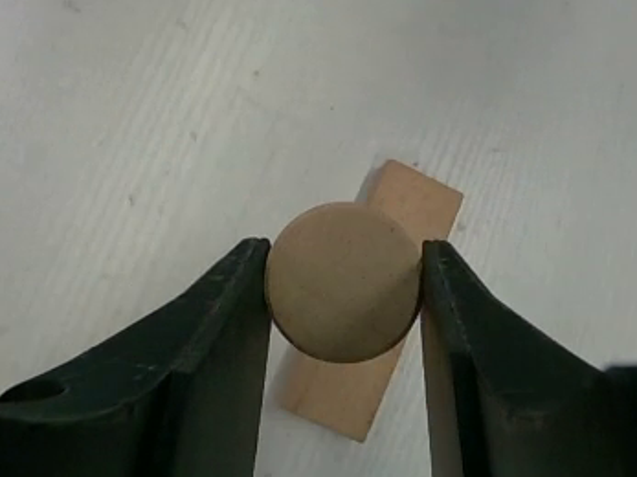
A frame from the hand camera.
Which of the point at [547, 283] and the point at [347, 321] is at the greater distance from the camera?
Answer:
point at [547, 283]
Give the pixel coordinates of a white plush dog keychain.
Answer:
white plush dog keychain not found
